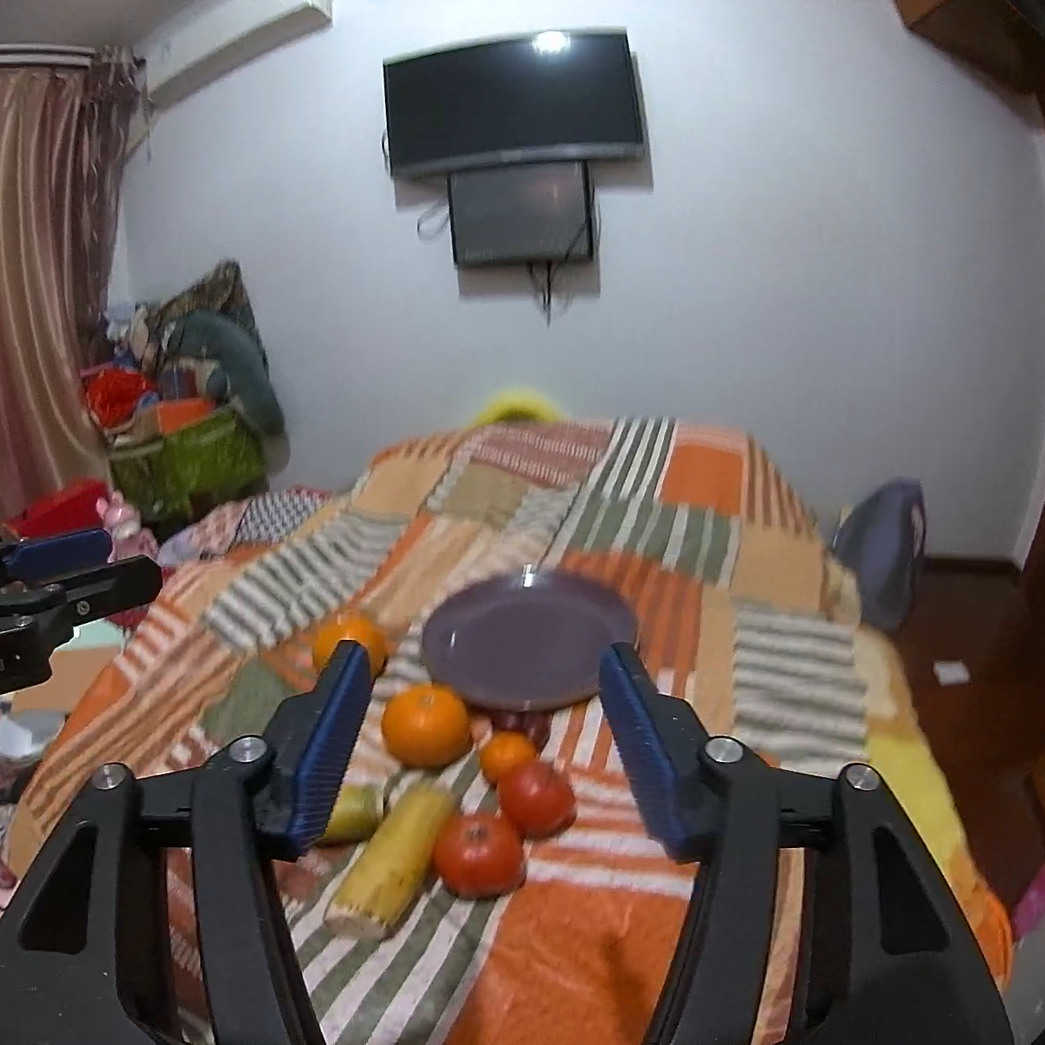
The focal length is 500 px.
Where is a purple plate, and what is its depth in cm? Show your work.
Position in the image: (529, 639)
Opposite edges: (420, 639), (637, 639)
Span in the image = 637 - 420 = 217 px
True span ≈ 19.2 cm
Distance = focal length × true span / span in the image = 500 × 19.2 / 217 = 44.2 cm
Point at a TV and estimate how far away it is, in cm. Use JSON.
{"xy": [512, 105], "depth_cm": 99.7}
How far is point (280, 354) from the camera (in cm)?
160.2
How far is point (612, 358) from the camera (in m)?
1.353
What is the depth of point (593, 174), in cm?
110.6
